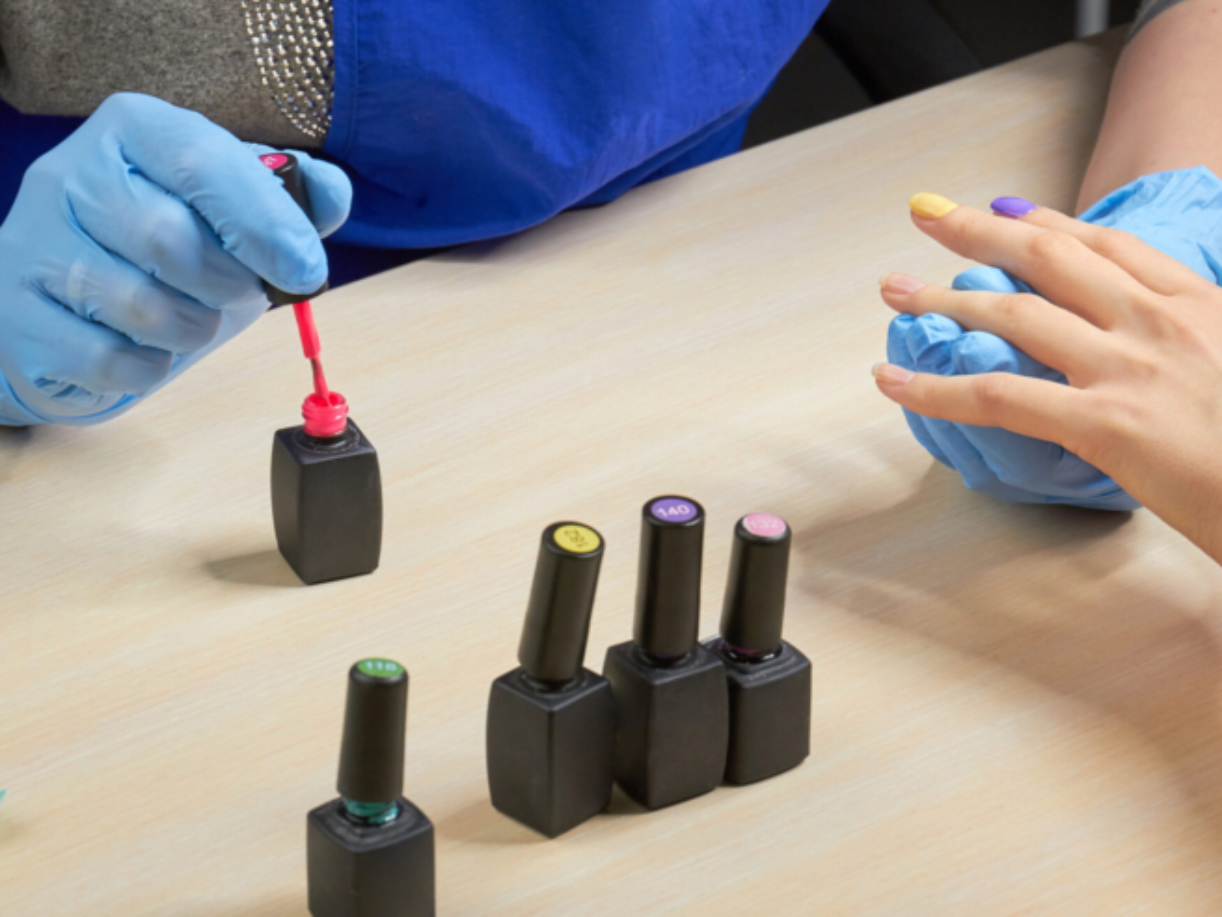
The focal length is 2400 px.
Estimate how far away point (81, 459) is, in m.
0.65
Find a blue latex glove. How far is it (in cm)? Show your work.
Pixel: (960, 351)
Endpoints: (949, 466), (1217, 176)
Size in pixels = sqrt((1217 - 949)**2 + (466 - 176)**2) = 395 px
Actual size ~ 10.5 cm
Depth = focal length * actual size / size in pixels = 2400 * 10.5 / 395 = 63.8 cm
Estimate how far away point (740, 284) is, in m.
0.73
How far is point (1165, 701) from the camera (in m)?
0.57
